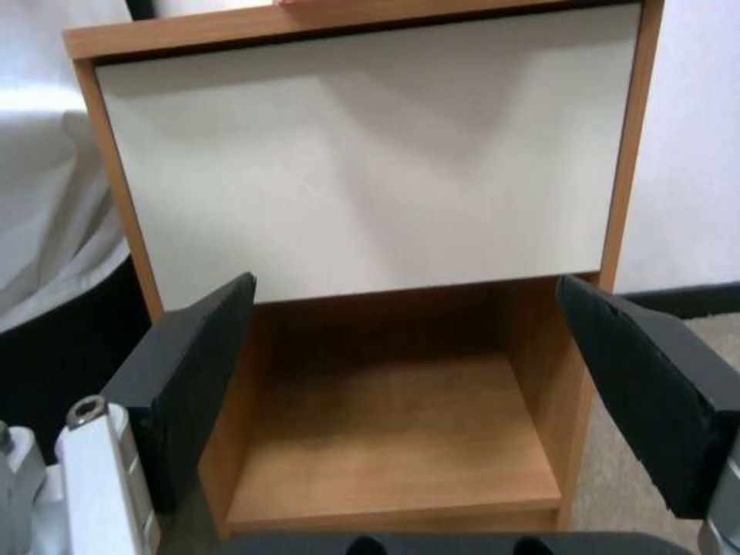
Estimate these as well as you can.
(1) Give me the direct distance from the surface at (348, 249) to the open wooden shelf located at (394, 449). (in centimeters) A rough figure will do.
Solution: 25 centimeters.
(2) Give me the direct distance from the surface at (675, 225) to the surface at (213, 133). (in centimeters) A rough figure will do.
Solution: 71 centimeters.
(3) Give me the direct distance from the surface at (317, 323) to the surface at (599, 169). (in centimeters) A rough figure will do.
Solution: 48 centimeters.
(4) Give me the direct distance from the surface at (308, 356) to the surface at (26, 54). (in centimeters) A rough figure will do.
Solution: 42 centimeters.
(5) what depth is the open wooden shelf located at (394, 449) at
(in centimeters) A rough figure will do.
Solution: 46 centimeters.
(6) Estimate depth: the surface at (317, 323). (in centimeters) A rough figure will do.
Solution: 65 centimeters.
